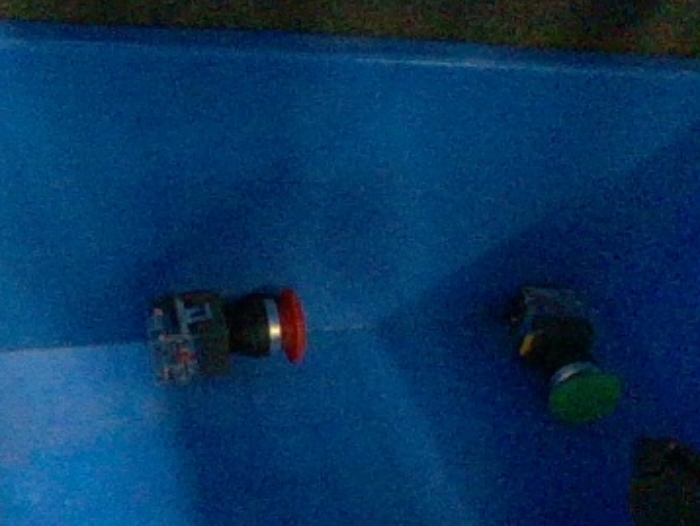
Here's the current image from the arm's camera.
(1) How far in front of the tool tip does the red button at (231, 333) sit along the gripper's axis, ignoring sideways offset?
Solution: 24.9 centimetres
(2) Would lining up on the red button at (231, 333) mean heading right?
Solution: No
